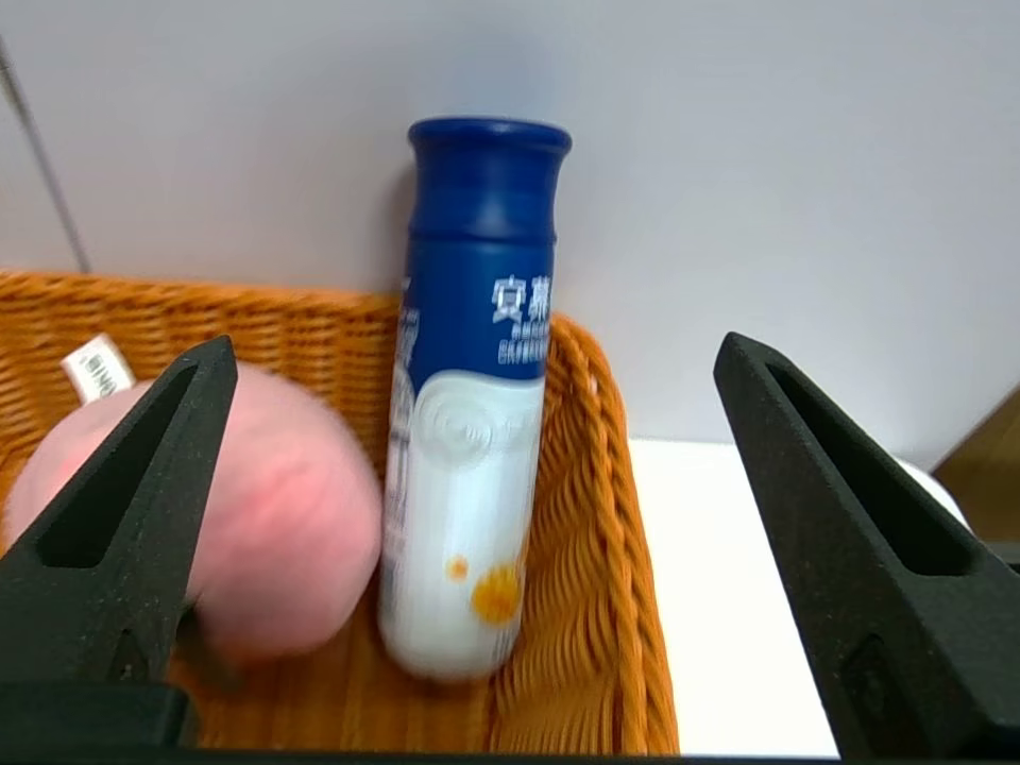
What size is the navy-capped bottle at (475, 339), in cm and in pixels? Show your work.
Actual size ≈ 17.2 cm
Endpoints: (454, 679), (490, 119)
Apparent size = √((490 − 454)² + (679 − 119)²) = 561 px
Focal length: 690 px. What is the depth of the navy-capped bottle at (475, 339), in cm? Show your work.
Distance = focal length × actual size ÷ apparent size = 690 × 17.2 ÷ 561 = 21.2 cm
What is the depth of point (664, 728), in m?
0.172
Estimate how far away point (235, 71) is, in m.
0.221
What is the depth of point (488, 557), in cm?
21.8
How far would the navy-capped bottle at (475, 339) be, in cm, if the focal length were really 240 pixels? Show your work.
Distance = focal length × actual size ÷ apparent size = 240 × 17.2 ÷ 561 = 7.4 cm
